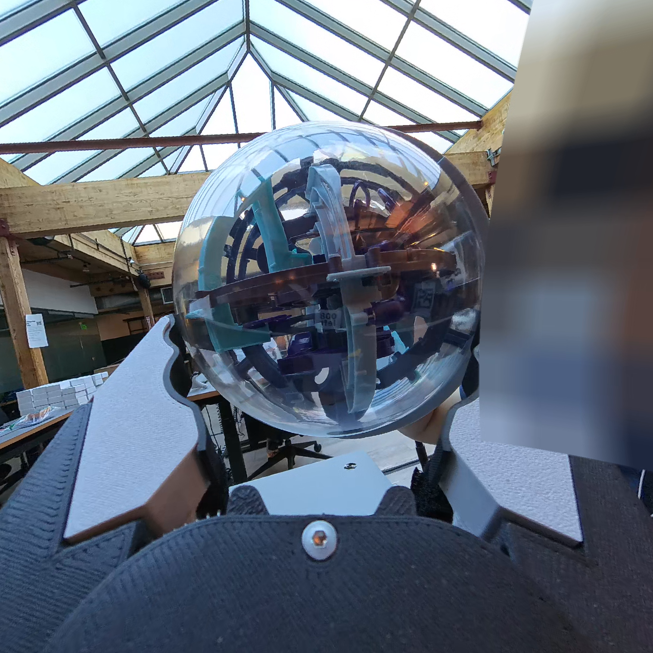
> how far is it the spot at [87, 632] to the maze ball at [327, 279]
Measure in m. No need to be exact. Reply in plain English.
My estimate is 0.1 m.
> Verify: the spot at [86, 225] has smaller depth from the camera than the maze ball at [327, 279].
nope
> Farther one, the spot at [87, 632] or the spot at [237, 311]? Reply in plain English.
The spot at [237, 311] is the more distant one.
